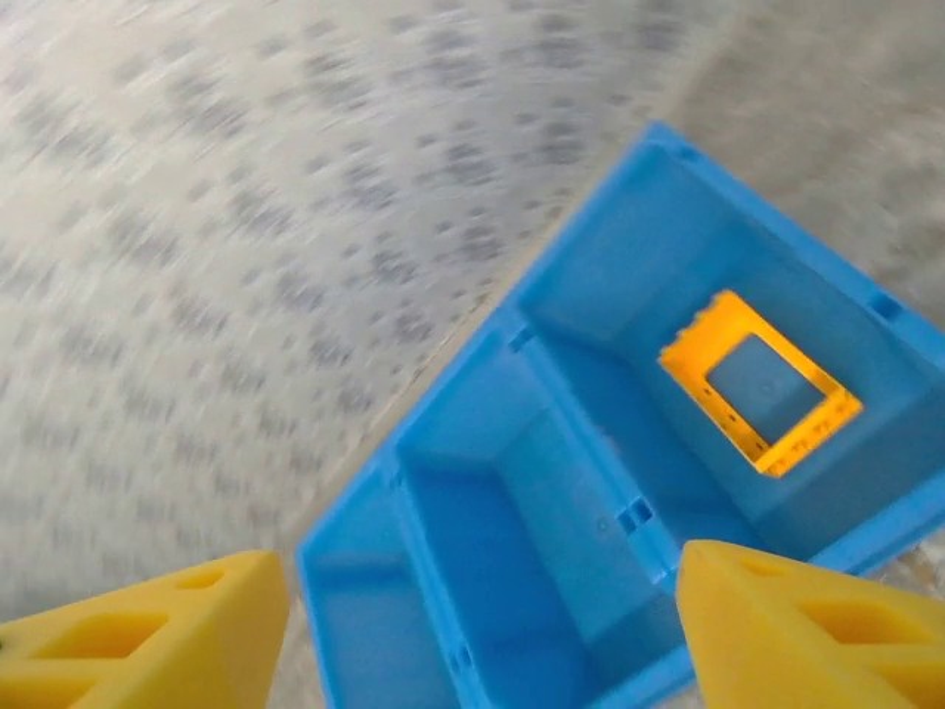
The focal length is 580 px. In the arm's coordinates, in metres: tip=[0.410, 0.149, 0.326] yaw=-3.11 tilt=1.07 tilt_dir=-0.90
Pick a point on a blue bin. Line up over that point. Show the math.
Blue bin: at (493, 562)
Where the gripper would land: (900, 556)
Error right in the picture ≈ -0.248 m
Error up in the picture ≈ 0.001 m
Picture right, in the arm's axes = (cos(yaw), sin(yaw)) = (cos(-3.11), sin(-3.11)) = (-1.000, -0.032)
Picture up, in the arm's axes = (-sin(yaw), cos(yaw)) = (0.032, -1.000)
Move = error right * picture right + error up * picture up = -0.248 * (-1.000, -0.032) + 0.001 * (0.032, -1.000) = (0.248, 0.007) m
New position = tip + move = (0.410, 0.149) + (0.248, 0.007) = (0.658, 0.156) m
Distance to move = sqrt(0.248^2 + 0.007^2) = 0.248 m
Lined up to begin with (within 0.02 m)? 0.248 >= 0.02, so no
